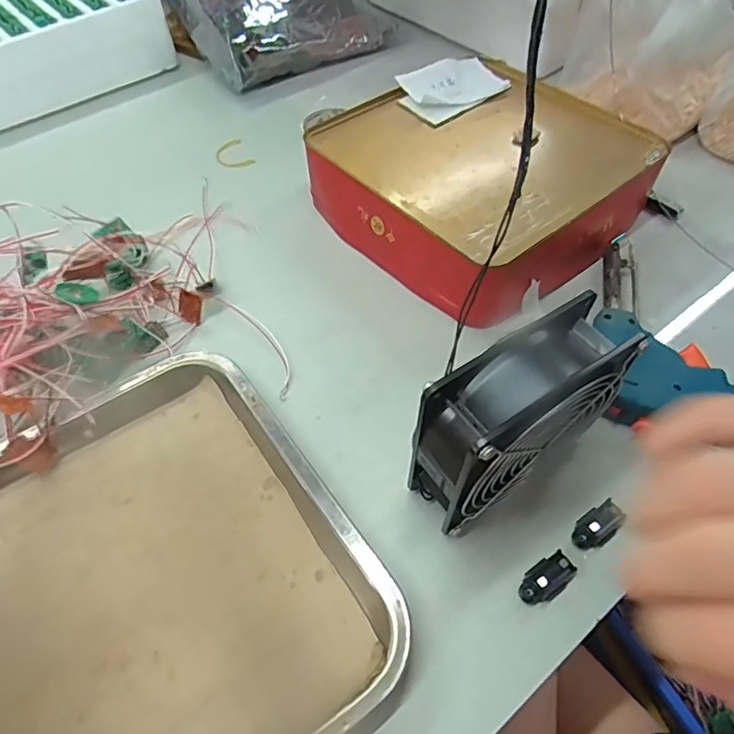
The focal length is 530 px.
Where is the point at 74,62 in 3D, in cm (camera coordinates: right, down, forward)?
(-34.5, -35.9, 63.0)

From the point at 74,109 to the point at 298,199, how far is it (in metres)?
0.339

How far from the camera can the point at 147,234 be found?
497 mm

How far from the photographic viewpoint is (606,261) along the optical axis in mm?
449

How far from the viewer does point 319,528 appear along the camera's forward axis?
13.01 inches

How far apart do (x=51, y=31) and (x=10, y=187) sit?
21.6 cm

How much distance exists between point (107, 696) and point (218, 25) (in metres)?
0.662

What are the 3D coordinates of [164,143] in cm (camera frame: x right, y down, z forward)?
(-22.8, -25.2, 60.2)

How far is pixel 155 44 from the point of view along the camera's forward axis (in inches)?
25.93

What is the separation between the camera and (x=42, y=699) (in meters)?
0.282

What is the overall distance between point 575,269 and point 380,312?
6.88 inches

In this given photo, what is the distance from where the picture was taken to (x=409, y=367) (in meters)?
0.396

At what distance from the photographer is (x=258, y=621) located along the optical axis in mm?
304

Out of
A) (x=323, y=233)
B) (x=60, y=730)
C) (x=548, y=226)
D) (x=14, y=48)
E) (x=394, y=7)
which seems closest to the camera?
(x=60, y=730)

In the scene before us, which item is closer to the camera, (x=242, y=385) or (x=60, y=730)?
(x=60, y=730)

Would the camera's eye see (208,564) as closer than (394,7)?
Yes

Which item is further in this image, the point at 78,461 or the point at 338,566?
the point at 78,461

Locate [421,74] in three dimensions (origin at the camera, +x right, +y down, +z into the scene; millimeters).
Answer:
(53, -288, 528)

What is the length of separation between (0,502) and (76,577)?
0.276 ft

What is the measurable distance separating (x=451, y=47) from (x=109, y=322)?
0.593m

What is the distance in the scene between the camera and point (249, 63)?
62.3cm

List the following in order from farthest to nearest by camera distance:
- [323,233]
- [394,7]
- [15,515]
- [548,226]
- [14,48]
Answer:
[394,7]
[14,48]
[323,233]
[548,226]
[15,515]

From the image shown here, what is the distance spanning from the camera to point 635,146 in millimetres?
475
